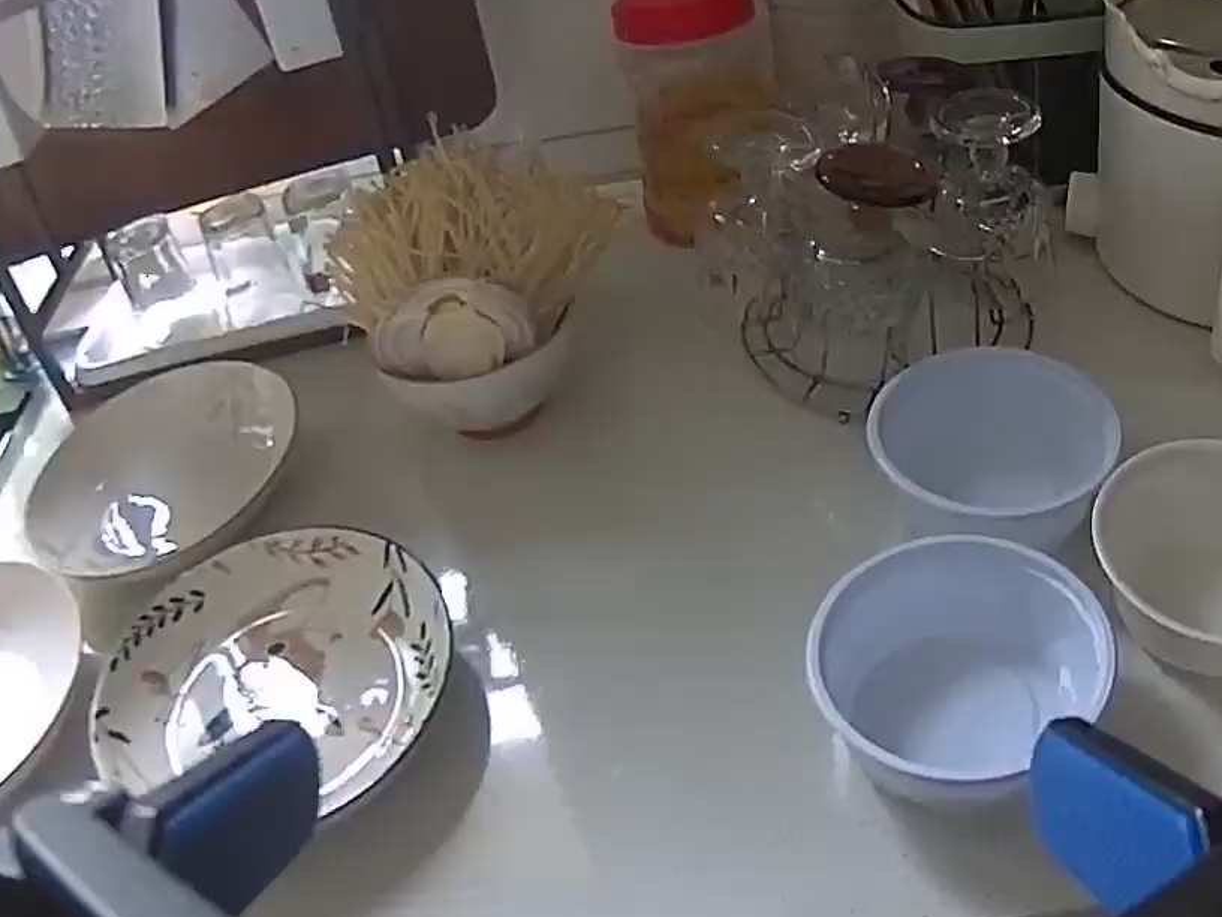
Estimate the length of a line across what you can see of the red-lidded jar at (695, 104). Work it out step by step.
Actual size: about 8.7 cm
Opposite edges: (635, 115), (768, 92)
Apparent size = sqrt((768 - 635)^2 + (115 - 92)^2) = 135 px
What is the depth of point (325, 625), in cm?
51.5
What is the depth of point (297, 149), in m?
0.695
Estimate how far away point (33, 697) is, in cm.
50.9
